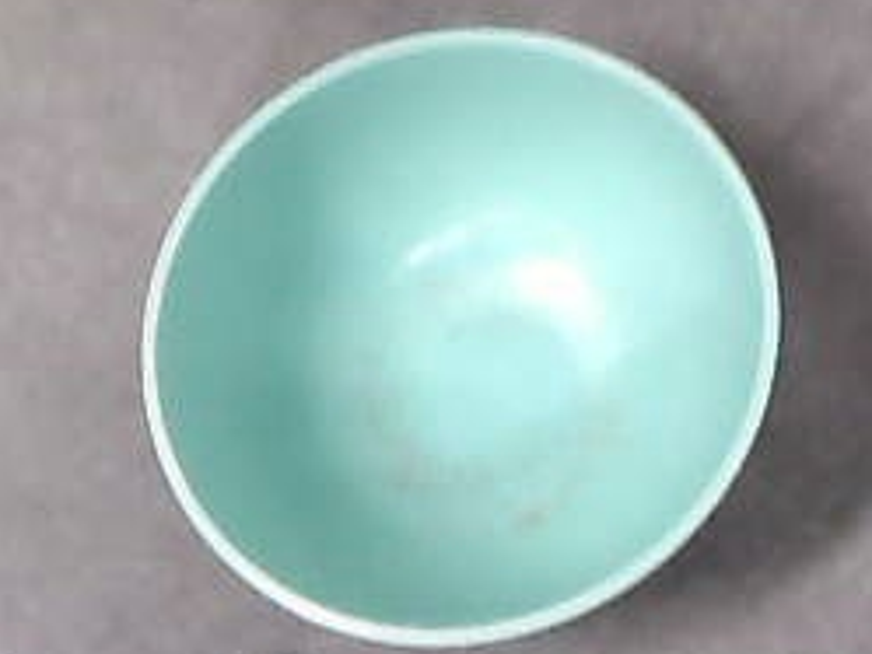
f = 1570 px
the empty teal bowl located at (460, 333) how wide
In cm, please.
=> I'd put it at 11.9 centimeters.
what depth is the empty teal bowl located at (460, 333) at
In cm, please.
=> The depth is 35.2 centimeters.
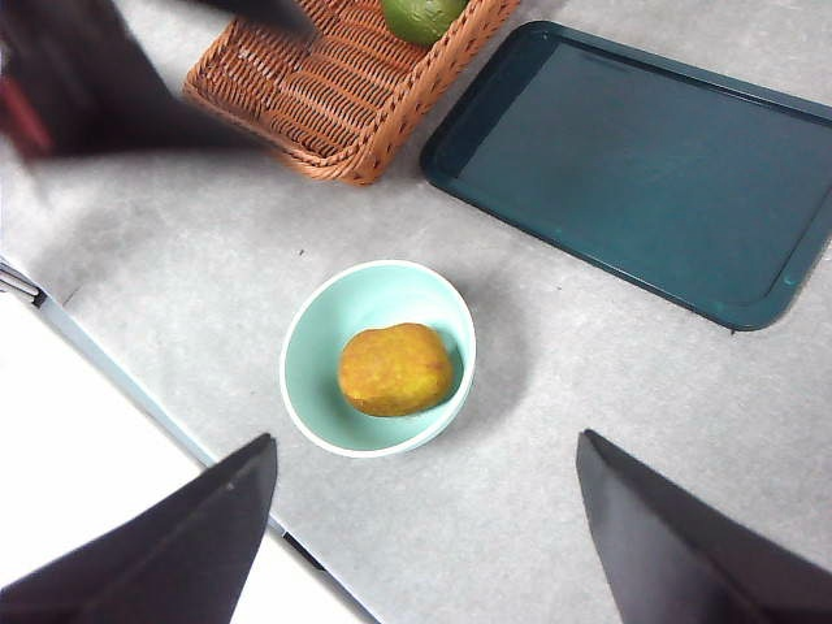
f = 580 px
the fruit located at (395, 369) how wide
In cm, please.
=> I'd put it at 7.0 centimeters.
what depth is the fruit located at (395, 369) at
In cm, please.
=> The depth is 34.5 centimeters.
